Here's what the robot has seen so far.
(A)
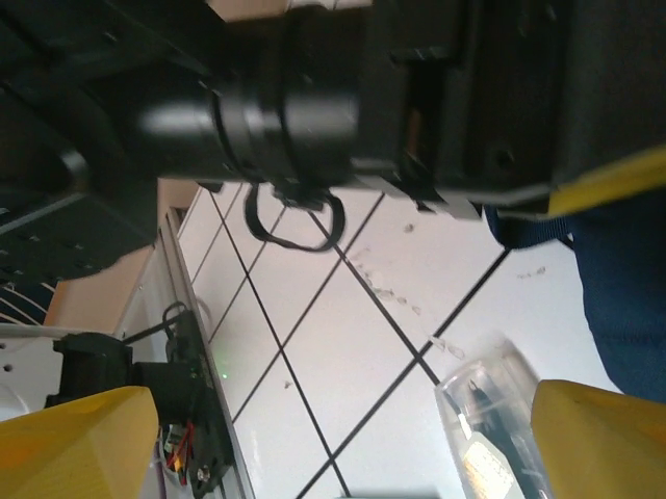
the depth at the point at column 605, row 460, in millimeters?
About 68 millimetres
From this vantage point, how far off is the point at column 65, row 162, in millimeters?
About 126 millimetres
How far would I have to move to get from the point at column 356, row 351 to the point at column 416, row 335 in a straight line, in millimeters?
About 52 millimetres
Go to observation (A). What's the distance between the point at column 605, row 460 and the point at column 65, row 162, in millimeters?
About 155 millimetres
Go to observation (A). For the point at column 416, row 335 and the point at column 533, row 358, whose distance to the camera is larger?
The point at column 416, row 335
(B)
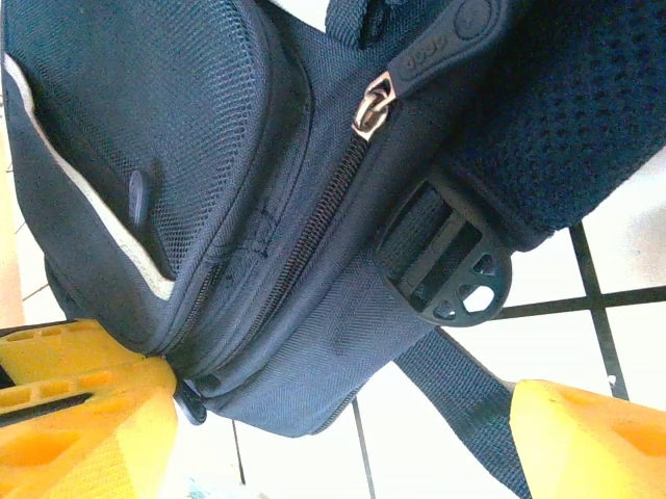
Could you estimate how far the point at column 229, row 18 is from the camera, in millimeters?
About 108 millimetres
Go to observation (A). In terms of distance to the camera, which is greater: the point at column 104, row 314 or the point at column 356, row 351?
The point at column 104, row 314
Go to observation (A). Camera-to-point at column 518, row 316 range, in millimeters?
About 201 millimetres
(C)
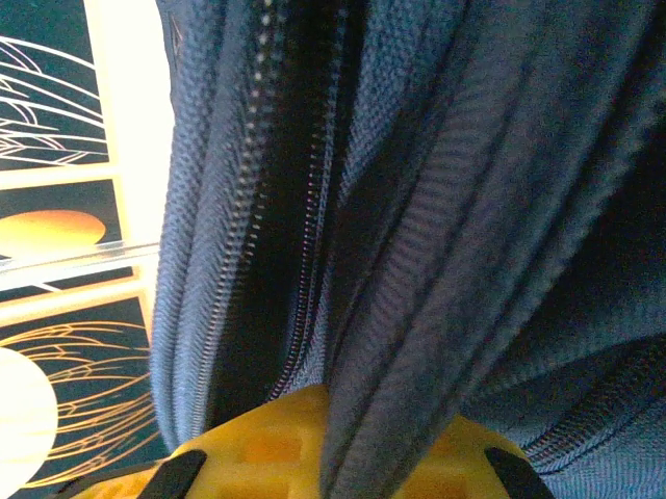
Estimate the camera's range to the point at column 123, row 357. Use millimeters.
About 762 millimetres
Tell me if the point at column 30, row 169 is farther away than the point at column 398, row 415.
Yes
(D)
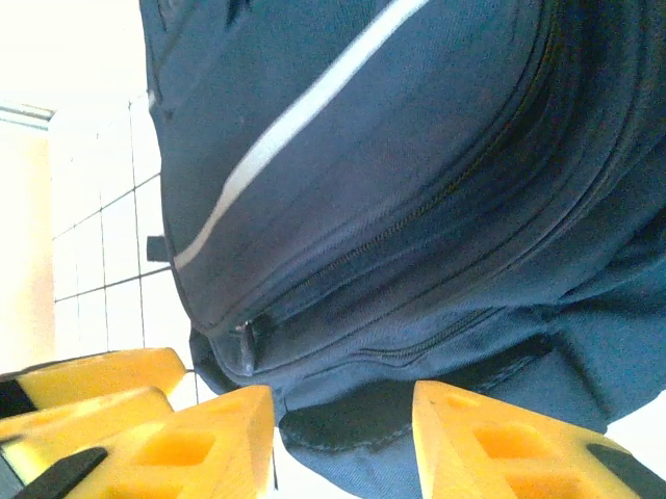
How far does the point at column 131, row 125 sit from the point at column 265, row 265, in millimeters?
About 392 millimetres
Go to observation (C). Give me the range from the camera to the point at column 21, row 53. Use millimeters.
About 409 millimetres
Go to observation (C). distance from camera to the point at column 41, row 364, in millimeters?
About 714 millimetres
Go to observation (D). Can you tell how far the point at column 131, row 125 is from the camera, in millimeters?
About 470 millimetres
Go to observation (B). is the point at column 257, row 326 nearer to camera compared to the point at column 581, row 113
No
